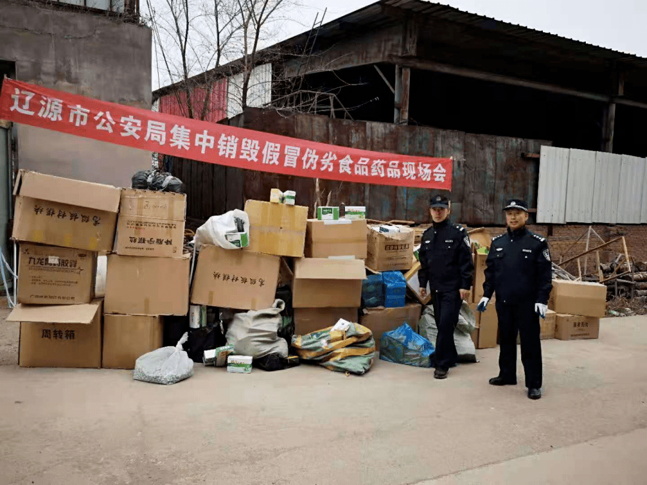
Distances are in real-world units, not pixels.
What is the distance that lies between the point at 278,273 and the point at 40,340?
89.7 inches

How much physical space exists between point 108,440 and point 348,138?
6.35m

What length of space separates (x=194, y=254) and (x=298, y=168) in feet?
7.54

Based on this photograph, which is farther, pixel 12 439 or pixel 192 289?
pixel 192 289

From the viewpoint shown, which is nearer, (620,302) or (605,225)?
(620,302)

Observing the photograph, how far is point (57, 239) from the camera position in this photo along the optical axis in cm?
474

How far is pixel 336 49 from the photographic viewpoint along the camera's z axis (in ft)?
37.0

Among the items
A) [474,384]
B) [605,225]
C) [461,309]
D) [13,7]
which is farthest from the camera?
[605,225]

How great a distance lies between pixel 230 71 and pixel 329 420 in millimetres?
8489

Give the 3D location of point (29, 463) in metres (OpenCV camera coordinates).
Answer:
(-1.67, 1.26, 2.99)

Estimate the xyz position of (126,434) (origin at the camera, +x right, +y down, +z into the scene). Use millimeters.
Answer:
(-1288, 1253, 3438)

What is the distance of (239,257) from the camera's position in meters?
5.33

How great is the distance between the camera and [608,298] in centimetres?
1019

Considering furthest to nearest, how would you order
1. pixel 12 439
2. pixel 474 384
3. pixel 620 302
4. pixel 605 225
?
pixel 605 225
pixel 620 302
pixel 474 384
pixel 12 439

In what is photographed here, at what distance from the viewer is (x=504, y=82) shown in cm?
1128

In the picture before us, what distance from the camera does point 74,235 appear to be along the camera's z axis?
15.8 feet

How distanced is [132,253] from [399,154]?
4.82 meters

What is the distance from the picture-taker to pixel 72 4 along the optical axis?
25.5 feet

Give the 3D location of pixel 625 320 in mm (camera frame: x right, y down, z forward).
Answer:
(4815, 1246, 8391)

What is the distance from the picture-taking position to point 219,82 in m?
11.7

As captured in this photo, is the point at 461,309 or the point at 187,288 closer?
the point at 187,288

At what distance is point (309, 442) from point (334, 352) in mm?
1685

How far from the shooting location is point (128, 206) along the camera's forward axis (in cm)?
497
